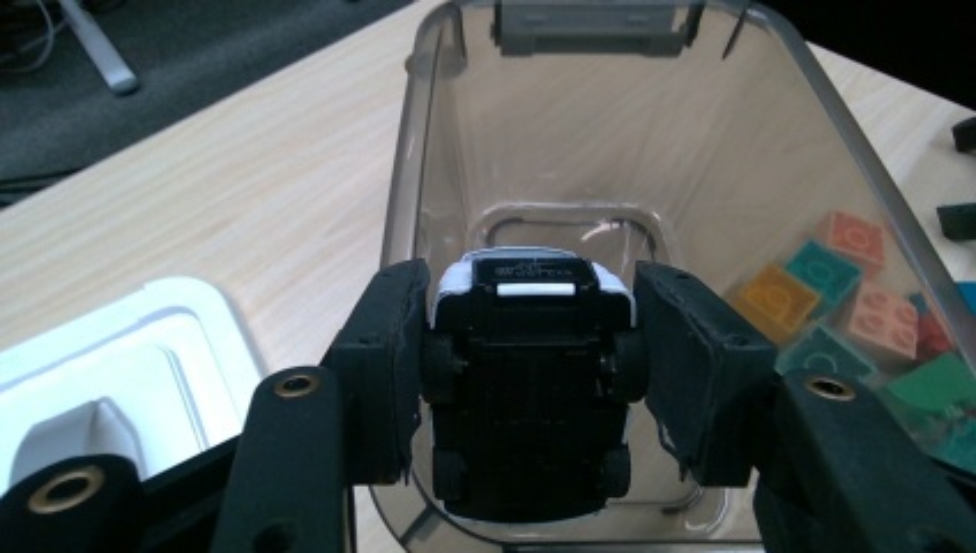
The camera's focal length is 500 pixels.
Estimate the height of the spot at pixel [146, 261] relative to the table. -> 0.0 inches
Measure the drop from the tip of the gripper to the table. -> 5.9 inches
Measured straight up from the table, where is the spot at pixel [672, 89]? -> 3.4 inches
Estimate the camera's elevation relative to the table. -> 9.8 inches
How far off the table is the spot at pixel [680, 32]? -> 4.5 inches
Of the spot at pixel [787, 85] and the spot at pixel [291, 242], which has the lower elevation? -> the spot at pixel [291, 242]
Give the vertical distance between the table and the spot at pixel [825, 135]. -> 4.8 inches
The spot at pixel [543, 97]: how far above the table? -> 3.1 inches
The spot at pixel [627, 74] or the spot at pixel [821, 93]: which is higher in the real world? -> the spot at pixel [821, 93]
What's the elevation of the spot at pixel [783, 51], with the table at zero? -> 5.0 inches
